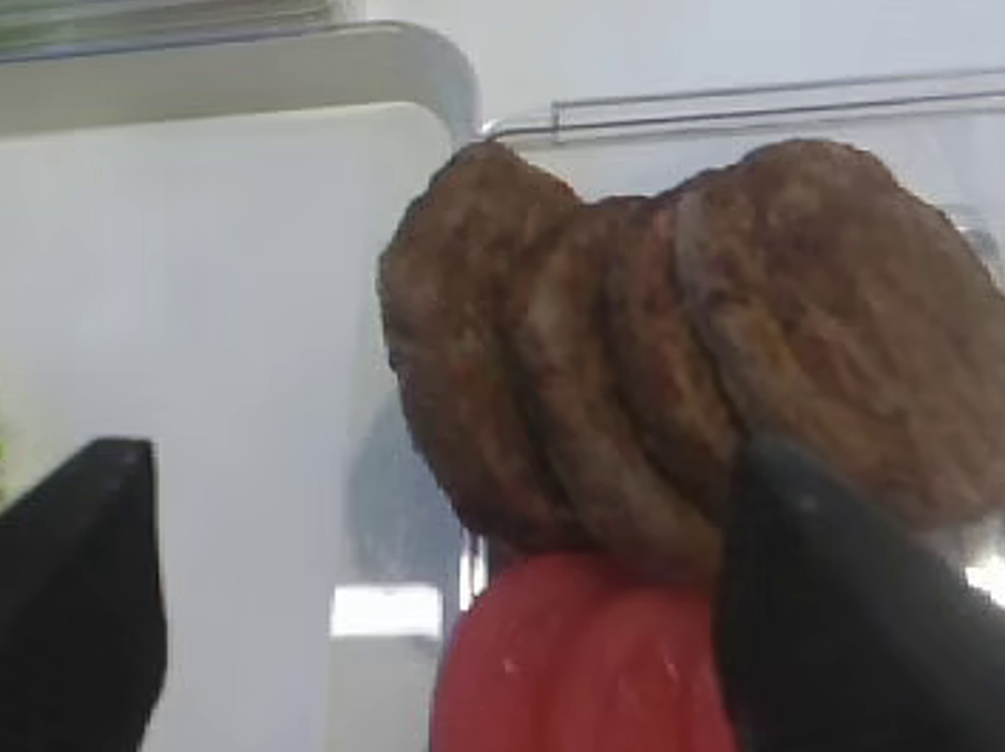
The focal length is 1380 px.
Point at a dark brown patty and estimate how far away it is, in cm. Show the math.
Pixel: (855, 327)
Edge pixels: (744, 163), (979, 515)
Span in pixels = √((979 − 744)² + (515 − 163)²) = 423 px
Actual span ≈ 8.7 cm
Distance = focal length × actual span / span in pixels = 1380 × 8.7 / 423 = 28.4 cm
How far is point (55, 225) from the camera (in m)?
0.407
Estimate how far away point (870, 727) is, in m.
0.087
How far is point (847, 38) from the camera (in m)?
0.389
